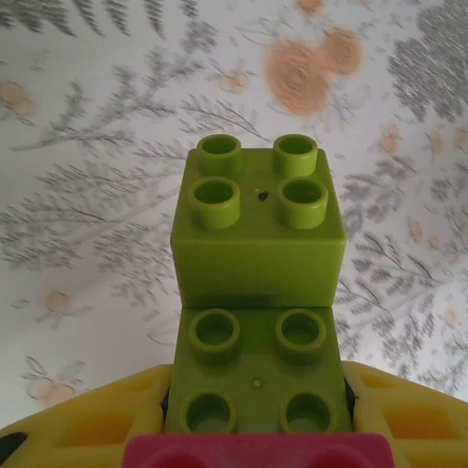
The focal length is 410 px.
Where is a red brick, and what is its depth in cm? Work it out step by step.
Location: (256, 461)
Endpoints: (124, 460), (393, 460)
Size in the image = 393 - 124 = 269 px
Physical size: about 3.6 cm
Distance = focal length * physical size / size in the image = 410 * 3.6 / 269 = 5.5 cm
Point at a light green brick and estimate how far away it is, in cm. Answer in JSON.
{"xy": [256, 376], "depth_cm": 7.4}
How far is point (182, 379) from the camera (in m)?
0.074
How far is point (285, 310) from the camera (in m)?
0.083
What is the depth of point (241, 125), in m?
0.229
